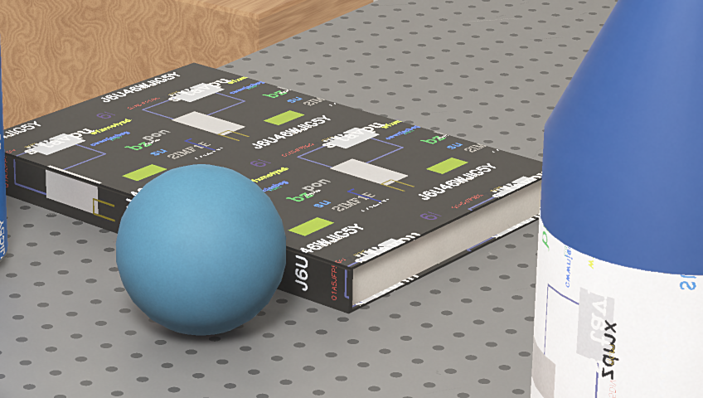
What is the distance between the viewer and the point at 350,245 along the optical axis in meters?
0.86

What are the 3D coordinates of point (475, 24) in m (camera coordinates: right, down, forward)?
(0.058, -0.081, 1.159)

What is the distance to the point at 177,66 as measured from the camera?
102.34 inches

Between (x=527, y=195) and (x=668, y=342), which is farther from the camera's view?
(x=527, y=195)

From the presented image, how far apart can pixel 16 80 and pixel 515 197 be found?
187.1 cm

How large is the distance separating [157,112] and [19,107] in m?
1.78

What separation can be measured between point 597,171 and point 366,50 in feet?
1.84

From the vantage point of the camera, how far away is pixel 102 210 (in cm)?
91.7

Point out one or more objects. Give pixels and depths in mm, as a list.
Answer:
- ball [201,249]: 801 mm

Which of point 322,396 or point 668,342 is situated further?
point 322,396

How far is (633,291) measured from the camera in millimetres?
569

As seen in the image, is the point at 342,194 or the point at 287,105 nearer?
the point at 342,194

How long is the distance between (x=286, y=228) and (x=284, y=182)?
0.04 meters

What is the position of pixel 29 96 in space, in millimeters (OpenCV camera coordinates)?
(-353, -112, 2734)

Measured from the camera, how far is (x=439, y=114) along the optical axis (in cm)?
104.2

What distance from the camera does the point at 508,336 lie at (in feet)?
2.75

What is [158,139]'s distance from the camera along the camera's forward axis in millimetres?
959

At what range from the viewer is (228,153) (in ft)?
3.10
